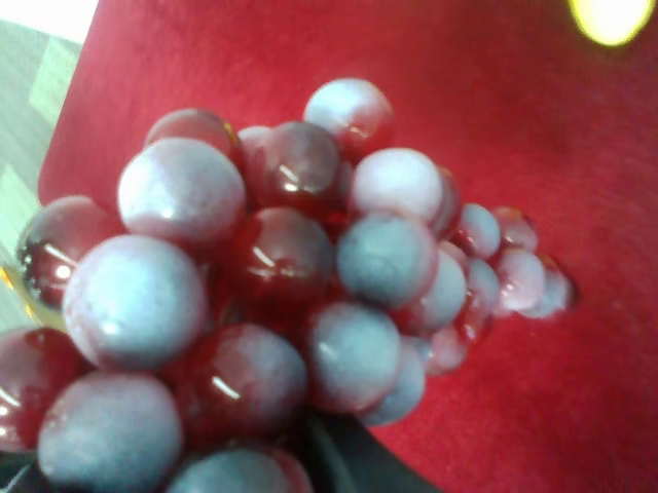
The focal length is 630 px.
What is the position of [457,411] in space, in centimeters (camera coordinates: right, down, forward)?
(6.6, 8.2, 34.2)

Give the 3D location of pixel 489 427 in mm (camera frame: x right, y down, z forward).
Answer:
(81, 88, 332)

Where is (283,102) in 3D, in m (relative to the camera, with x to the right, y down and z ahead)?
(-0.033, -0.101, 0.405)

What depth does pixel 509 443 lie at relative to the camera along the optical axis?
327mm

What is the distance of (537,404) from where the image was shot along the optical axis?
321 millimetres

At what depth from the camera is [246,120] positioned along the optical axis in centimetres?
41.3

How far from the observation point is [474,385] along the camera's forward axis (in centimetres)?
33.8

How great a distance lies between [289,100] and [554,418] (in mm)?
244

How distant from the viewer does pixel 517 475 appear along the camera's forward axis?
323 mm

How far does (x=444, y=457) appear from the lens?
0.345 metres

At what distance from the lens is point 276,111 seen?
40.7cm

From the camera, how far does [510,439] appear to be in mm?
327

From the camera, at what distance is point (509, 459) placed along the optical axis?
326mm
